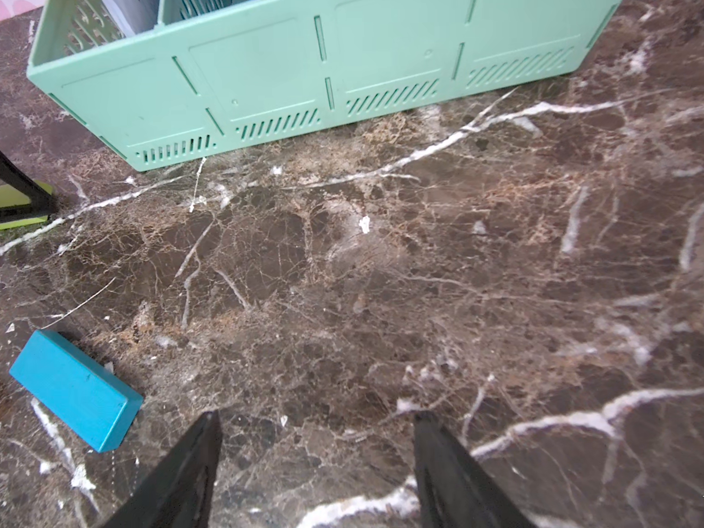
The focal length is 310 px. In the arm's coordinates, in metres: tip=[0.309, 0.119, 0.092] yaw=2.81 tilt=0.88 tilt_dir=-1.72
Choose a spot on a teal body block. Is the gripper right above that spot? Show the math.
Teal body block: pixel (68, 382)
Spot straight below the gripper: (346, 414)
Error right in the picture ≈ -0.168 m
Error up in the picture ≈ 0.013 m
Picture right, in the arm's axes = (cos(yaw), sin(yaw)) = (cos(2.81), sin(2.81)) = (-0.946, 0.326)
Picture up, in the arm's axes = (-sin(yaw), cos(yaw)) = (-0.326, -0.946)
Move = error right × picture right + error up × picture up = -0.168 × (-0.946, 0.326) + 0.013 × (-0.326, -0.946) = (0.155, -0.067) m
Target = tip + move = (0.309, 0.119) + (0.155, -0.067) = (0.464, 0.052) m
Distance to move = √(0.155² + (-0.067)²) = 0.169 m
Lined up (within 0.02 m)? 0.169 ≥ 0.02, so no
